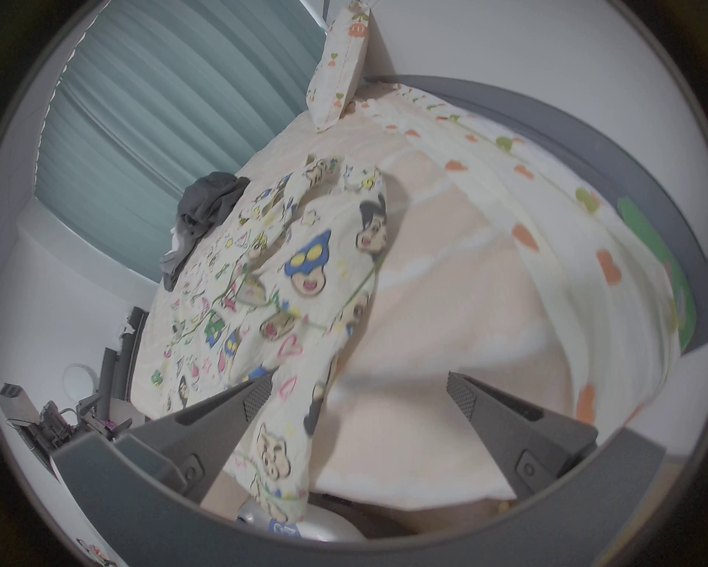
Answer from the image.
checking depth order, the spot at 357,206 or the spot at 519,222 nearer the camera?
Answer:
the spot at 519,222
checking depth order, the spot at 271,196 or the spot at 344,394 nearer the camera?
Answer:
the spot at 344,394
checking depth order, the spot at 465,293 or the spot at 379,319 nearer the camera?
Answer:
the spot at 465,293
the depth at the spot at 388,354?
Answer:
The depth is 11.6 cm.
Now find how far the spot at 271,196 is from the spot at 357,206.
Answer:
21.1 cm
